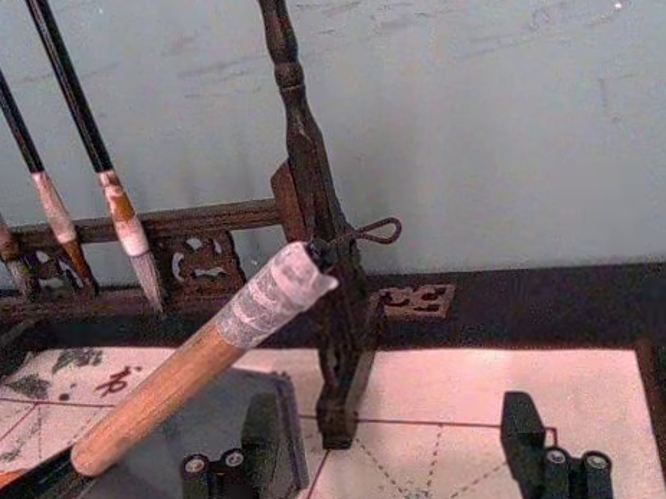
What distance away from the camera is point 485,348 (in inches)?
11.93

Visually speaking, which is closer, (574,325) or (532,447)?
(532,447)

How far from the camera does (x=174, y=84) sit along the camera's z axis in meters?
0.389

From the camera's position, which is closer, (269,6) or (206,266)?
(269,6)

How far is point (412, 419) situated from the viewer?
0.272m

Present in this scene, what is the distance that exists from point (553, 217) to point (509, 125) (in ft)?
0.219

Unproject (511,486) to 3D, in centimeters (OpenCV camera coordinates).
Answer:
(7.2, 9.6, 22.6)

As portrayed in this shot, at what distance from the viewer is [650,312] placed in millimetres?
297

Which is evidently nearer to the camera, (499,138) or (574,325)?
(574,325)

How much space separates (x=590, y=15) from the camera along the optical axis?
29.2 centimetres

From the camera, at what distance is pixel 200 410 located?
0.710ft

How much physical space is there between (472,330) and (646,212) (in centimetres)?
13.1

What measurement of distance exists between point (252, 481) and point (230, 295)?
17.2 centimetres

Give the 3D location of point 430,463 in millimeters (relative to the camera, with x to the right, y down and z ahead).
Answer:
(43, 93, 246)

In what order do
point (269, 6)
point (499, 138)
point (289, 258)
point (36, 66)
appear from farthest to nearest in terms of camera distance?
point (36, 66) → point (499, 138) → point (269, 6) → point (289, 258)

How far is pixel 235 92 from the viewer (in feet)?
1.244

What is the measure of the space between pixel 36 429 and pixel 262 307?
265 mm

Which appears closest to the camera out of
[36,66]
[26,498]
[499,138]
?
[26,498]

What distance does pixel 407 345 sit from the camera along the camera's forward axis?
0.321 metres

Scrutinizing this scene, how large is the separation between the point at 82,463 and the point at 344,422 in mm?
114

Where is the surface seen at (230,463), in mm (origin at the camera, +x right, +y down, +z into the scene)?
(-24, 51, 138)

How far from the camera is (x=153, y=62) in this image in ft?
1.266

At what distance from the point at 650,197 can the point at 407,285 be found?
16.1 cm
